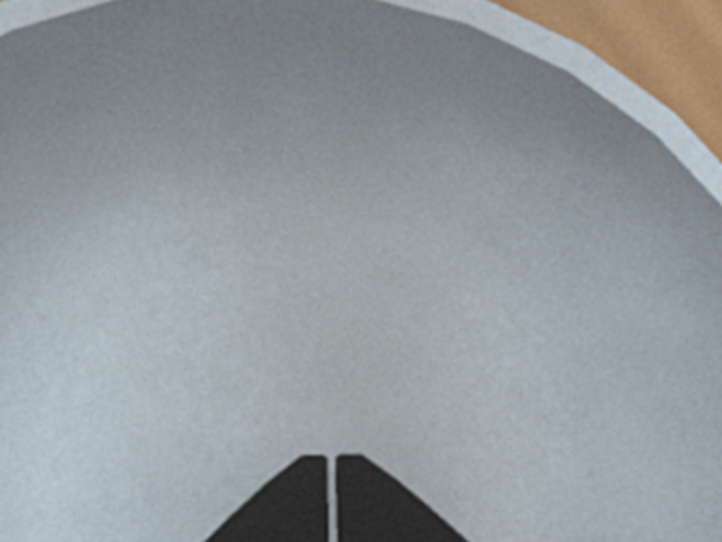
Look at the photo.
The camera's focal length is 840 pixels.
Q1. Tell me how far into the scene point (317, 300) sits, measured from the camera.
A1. 12.7 centimetres

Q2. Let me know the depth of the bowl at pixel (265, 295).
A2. 12.6 centimetres

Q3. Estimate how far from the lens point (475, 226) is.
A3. 12.0 centimetres

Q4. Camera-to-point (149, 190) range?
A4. 11.7 centimetres

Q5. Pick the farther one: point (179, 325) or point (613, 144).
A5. Point (179, 325)

